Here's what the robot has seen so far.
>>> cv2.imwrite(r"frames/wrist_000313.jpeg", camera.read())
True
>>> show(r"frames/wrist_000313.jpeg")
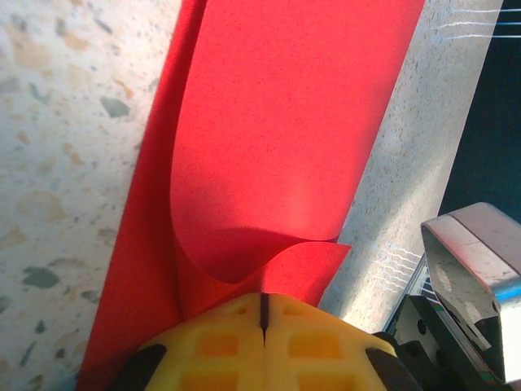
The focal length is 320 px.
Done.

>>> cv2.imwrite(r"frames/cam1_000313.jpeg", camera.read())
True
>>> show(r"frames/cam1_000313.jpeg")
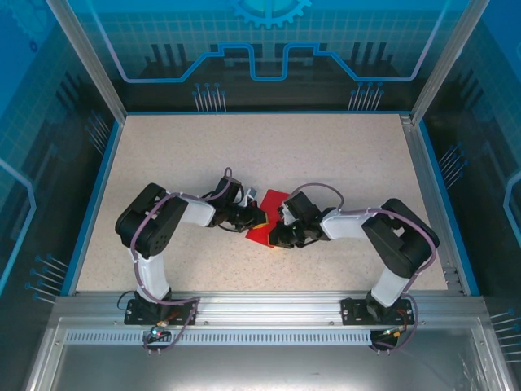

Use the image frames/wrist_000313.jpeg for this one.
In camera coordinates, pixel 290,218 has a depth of 99 mm.
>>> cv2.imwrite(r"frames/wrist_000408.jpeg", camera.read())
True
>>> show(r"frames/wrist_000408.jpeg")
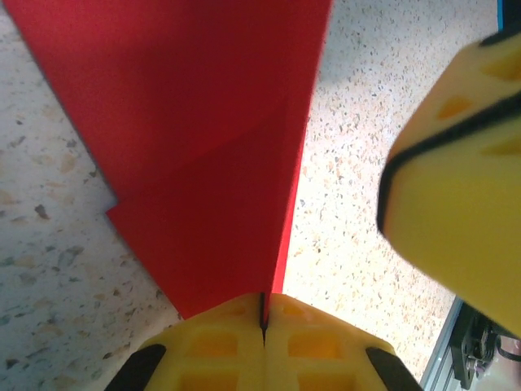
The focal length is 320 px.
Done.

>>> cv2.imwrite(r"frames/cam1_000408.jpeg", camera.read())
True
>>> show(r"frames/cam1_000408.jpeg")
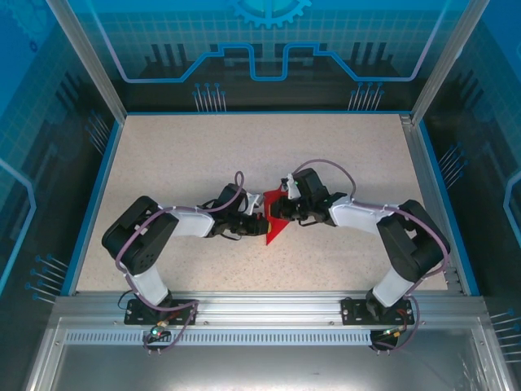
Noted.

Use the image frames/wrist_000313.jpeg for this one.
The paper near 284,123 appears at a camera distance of 82 mm.
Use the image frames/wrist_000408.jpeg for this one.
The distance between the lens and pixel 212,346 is 69 mm.
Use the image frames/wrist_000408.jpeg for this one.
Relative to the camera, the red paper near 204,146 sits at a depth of 102 mm.
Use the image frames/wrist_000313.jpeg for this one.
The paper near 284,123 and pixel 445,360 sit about 121 mm from each other.
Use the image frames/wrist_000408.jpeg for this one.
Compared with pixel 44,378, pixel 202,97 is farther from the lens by 29 mm.
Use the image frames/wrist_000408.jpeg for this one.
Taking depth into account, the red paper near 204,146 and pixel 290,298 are 54 mm apart.
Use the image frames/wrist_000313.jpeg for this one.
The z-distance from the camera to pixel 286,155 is 87 mm.
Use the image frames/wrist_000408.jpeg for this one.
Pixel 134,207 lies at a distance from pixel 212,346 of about 42 mm.
